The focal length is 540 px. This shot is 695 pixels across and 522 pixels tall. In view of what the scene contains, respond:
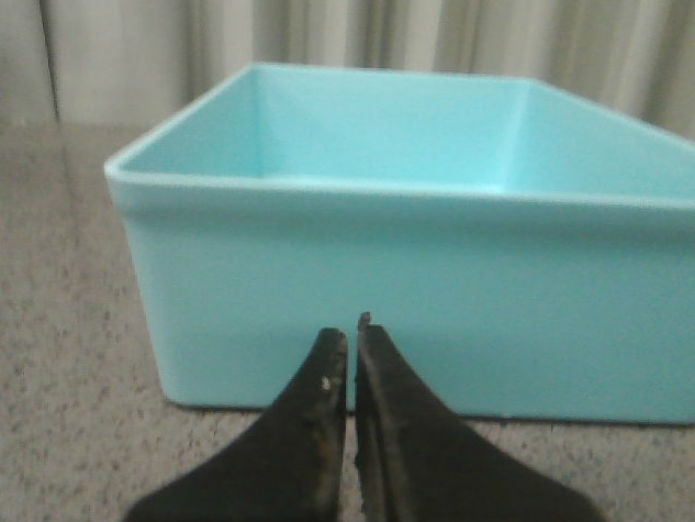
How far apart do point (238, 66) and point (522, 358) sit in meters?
0.514

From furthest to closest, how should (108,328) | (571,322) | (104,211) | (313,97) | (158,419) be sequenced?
(313,97) > (104,211) > (108,328) > (158,419) > (571,322)

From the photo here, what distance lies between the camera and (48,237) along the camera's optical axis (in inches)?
13.61

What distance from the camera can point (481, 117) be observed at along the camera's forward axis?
453 millimetres

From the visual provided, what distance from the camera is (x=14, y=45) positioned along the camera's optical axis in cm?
58.4

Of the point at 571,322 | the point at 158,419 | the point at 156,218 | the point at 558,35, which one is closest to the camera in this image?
the point at 156,218

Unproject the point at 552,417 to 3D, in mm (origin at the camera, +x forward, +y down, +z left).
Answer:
(218, 61, -81)

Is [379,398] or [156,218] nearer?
[379,398]

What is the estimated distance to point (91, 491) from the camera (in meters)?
0.182

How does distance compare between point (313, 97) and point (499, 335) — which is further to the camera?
point (313, 97)

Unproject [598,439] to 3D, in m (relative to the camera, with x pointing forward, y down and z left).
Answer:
(0.217, 0.070, -0.099)

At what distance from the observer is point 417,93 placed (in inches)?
17.46

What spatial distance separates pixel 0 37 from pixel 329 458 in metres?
0.687

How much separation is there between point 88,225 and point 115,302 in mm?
110

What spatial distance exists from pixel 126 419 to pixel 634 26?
2.167 ft

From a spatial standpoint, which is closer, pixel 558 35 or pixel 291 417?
pixel 291 417

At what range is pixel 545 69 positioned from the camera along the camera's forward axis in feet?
2.067

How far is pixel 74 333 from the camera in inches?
10.14

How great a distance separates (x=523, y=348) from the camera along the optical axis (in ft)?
0.645

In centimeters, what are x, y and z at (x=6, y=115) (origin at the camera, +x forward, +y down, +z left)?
(61.7, -16.5, 38.8)

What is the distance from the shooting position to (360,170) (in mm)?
470

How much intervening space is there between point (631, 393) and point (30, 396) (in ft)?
0.769
